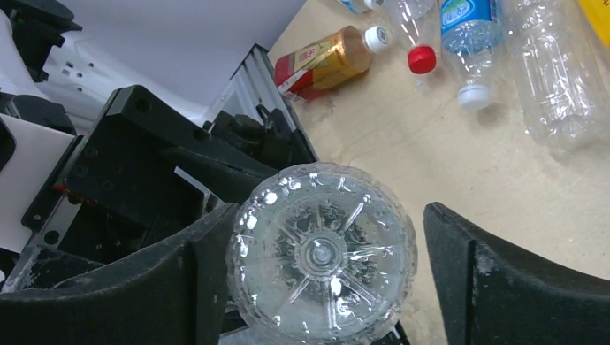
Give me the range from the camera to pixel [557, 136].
About 33.4 centimetres

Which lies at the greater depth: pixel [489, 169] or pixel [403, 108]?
Pixel [403, 108]

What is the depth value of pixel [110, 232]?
About 20.3 centimetres

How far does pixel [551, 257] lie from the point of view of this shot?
About 31.8 centimetres

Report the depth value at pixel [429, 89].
About 45.6 centimetres

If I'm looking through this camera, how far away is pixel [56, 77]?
About 46.3 centimetres

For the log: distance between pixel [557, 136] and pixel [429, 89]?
About 16.2 centimetres

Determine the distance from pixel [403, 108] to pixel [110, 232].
About 37.3 centimetres

